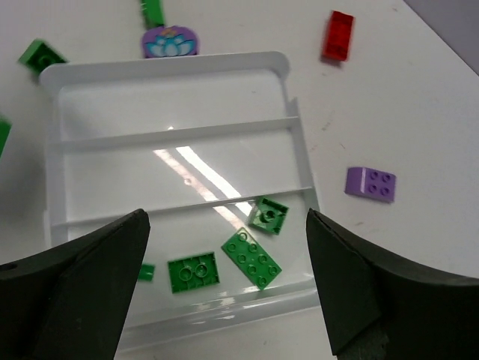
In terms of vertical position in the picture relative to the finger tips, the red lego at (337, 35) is further up.
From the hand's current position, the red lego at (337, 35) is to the right.
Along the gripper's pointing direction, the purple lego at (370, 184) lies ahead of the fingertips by 5 in.
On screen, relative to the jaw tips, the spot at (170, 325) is lower.
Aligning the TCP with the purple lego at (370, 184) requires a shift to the right.
